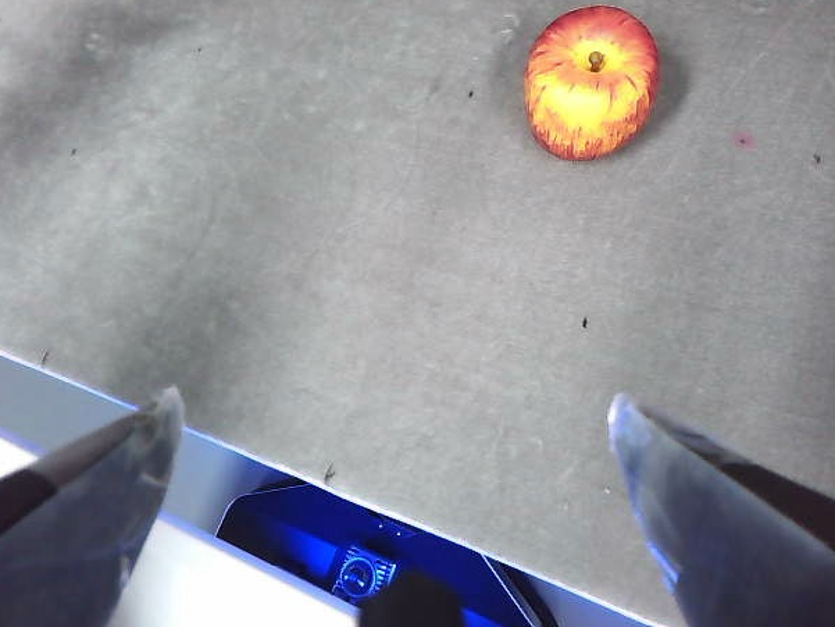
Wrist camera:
Looking at the image, is the apple situated on the gripper's left or right?
A: right B: left

A: right

Is the apple still farther away than 0.51 m along the line the tool tip is pointing?
A: No B: Yes

A: No

Would the jaws have to travel up or down in the wrist-cam image to be aimed directly at the apple?
A: down B: up

B: up

